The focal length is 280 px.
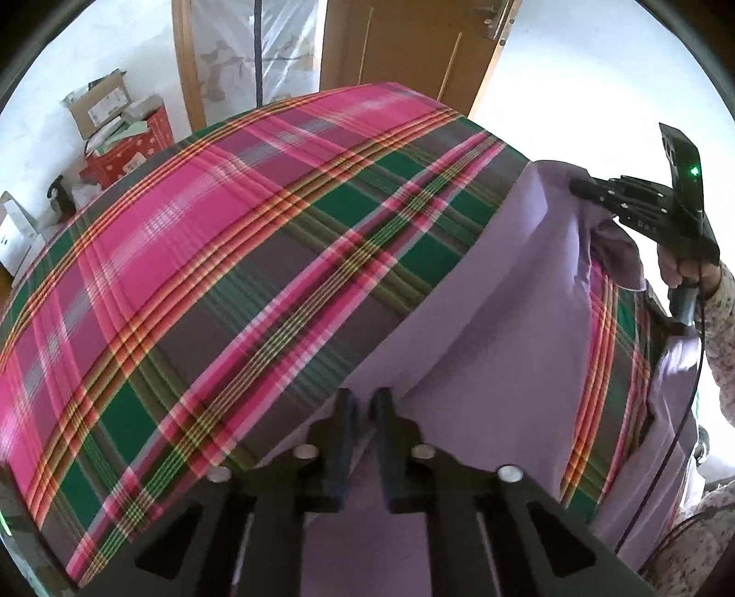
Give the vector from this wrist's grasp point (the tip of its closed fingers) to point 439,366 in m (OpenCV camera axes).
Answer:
(0.043, -0.010, 0.022)

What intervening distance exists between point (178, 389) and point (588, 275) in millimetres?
339

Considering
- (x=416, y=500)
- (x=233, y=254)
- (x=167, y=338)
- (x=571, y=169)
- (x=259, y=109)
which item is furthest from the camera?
(x=259, y=109)

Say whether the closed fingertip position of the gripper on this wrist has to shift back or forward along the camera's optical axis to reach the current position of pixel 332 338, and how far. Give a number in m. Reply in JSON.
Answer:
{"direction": "forward", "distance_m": 0.023}

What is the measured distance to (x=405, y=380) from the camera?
0.465ft

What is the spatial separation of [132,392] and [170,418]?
3.2cm

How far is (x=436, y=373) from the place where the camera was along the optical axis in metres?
0.150

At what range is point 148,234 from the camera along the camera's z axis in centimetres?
16.5

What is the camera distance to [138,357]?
12.9cm

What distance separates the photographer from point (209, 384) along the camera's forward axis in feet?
0.435

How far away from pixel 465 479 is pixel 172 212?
0.817 feet

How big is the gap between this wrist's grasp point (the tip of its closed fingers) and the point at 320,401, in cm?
2.4

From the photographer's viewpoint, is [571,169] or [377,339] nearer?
[377,339]

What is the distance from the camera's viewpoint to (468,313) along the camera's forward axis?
0.552 feet

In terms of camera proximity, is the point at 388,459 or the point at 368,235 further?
the point at 368,235

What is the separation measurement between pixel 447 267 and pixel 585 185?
20.3cm

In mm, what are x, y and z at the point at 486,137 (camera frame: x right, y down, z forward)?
(166, -249, 294)

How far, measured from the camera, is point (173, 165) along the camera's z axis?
0.652 ft

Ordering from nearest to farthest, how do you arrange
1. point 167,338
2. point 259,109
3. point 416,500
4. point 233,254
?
point 416,500 < point 167,338 < point 233,254 < point 259,109

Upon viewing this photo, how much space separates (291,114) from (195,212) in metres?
0.180

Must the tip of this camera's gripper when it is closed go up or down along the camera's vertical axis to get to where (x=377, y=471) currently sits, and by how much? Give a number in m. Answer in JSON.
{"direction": "down", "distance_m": 0.038}

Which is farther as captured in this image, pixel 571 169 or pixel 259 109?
pixel 259 109

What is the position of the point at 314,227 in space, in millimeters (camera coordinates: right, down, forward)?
(-34, -65, 184)

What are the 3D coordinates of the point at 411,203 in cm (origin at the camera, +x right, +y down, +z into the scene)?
(3.8, -9.4, 20.7)

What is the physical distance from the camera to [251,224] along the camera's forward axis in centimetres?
17.8

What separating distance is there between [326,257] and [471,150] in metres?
0.237

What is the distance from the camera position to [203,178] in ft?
0.631
